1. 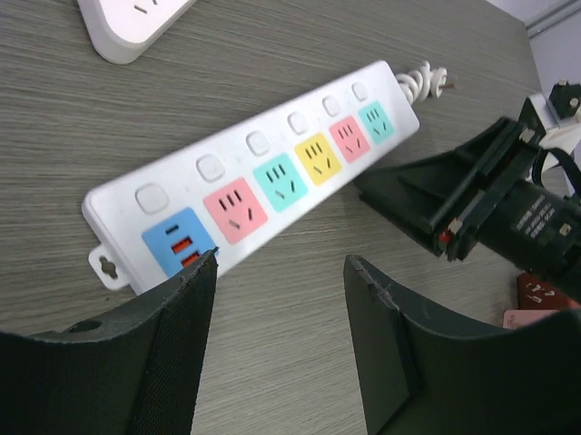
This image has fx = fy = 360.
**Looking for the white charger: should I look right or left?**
Left.

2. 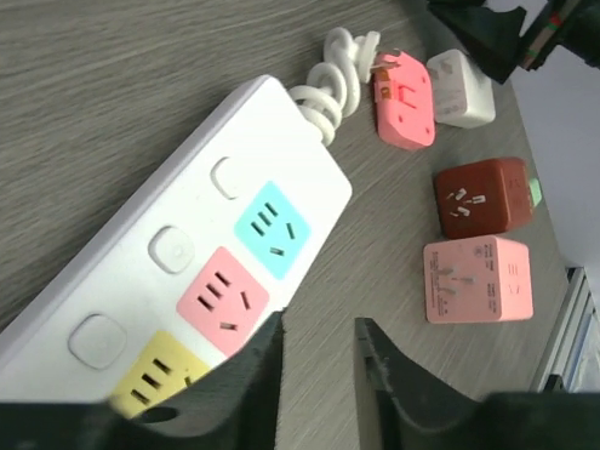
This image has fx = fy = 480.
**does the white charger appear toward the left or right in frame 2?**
Right.

